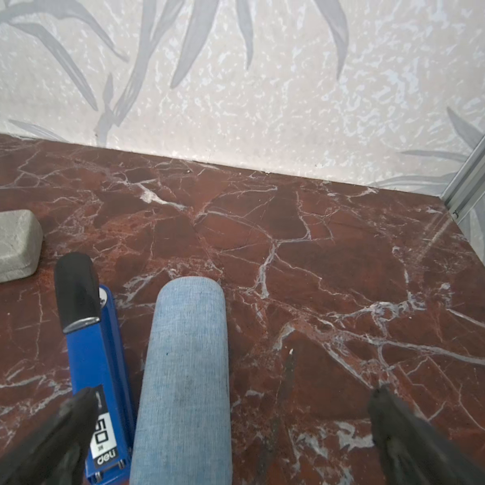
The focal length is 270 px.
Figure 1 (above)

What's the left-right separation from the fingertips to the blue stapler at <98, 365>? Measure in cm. 8.5 cm left
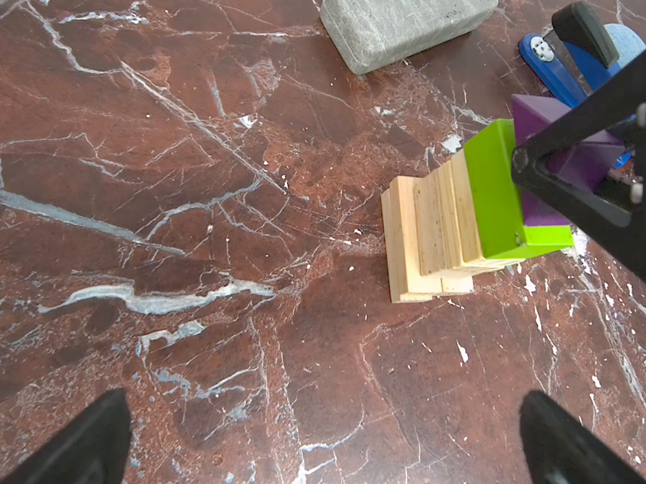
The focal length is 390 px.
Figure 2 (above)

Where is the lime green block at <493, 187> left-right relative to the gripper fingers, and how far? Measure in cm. 8.4 cm right
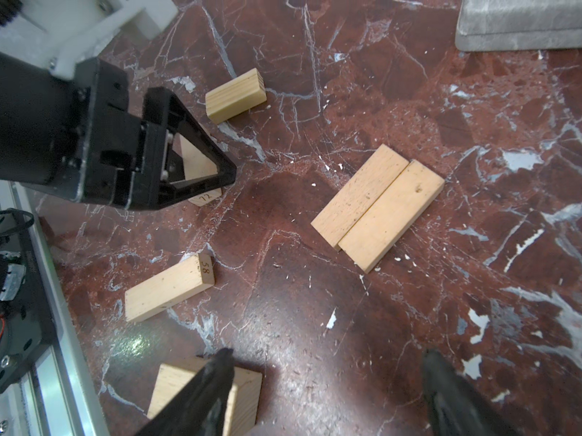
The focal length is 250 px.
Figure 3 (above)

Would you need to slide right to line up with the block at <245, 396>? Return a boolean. False
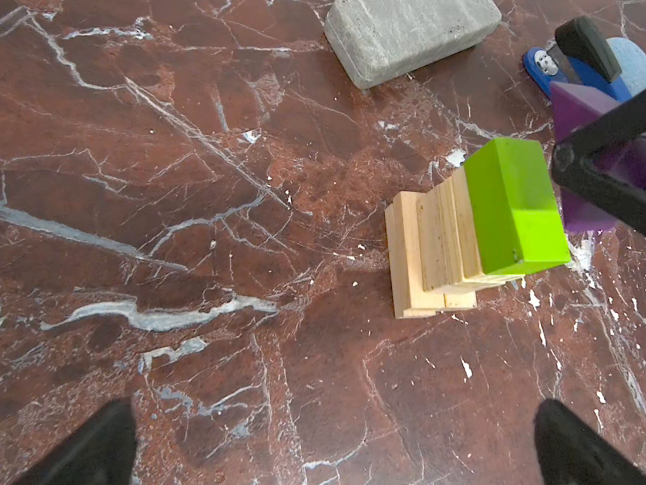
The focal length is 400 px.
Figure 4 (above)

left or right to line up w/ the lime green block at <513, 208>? Right
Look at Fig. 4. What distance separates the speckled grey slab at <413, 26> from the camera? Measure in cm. 33.0 cm
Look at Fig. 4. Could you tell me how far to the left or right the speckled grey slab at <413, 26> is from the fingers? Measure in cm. 6.6 cm right
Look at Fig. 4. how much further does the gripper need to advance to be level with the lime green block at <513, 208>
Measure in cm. 10.5 cm
